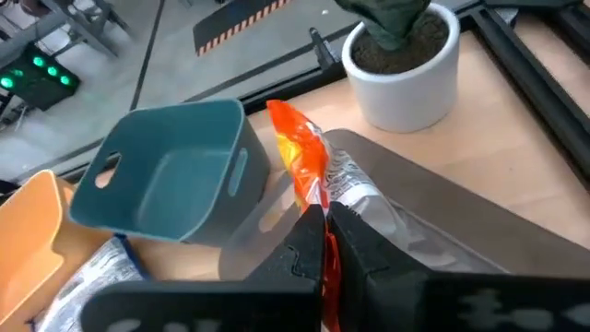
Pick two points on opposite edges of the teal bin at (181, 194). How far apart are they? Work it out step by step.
Real size ≈ 15.9 cm
Edges: (164, 240), (178, 105)
Size in the image = √((178 - 164)² + (240 - 105)²) = 136 px
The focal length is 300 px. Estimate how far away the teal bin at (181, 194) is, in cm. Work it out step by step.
Distance = focal length × real size / size in the image = 300 × 15.9 / 136 = 35.1 cm
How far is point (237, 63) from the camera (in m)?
2.027
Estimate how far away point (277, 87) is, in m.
0.375
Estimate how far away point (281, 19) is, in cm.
207.8
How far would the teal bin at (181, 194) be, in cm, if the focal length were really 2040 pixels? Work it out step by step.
Distance = focal length × real size / size in the image = 2040 × 15.9 / 136 = 238.5 cm
